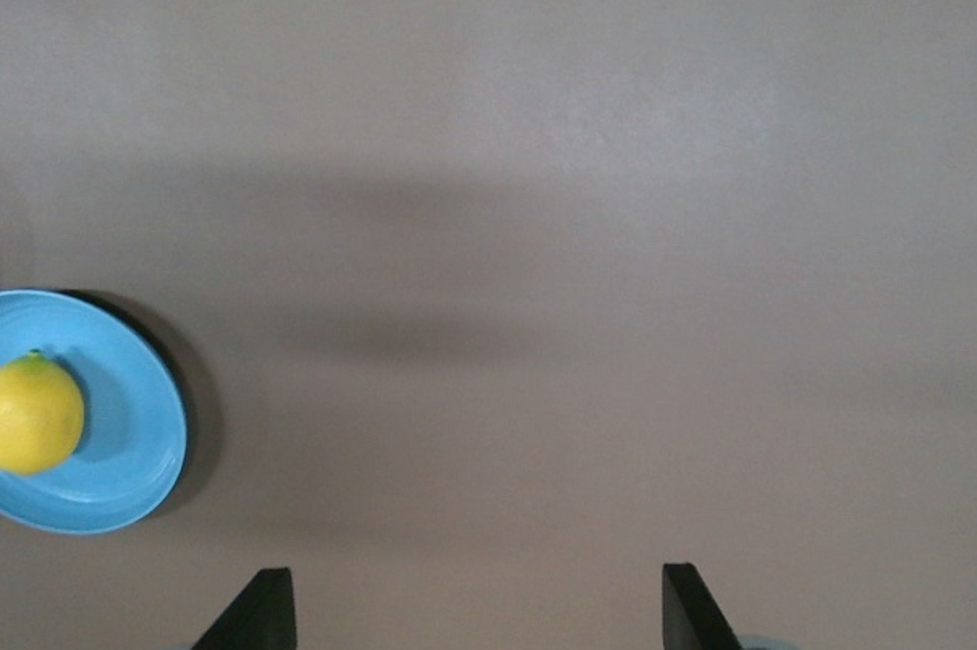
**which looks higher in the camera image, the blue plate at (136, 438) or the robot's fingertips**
the blue plate at (136, 438)

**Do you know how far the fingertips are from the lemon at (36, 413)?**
0.429 m

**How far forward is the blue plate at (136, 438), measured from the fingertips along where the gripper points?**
0.326 m

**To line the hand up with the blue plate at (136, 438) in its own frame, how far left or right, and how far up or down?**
0.290 m left and 0.052 m down

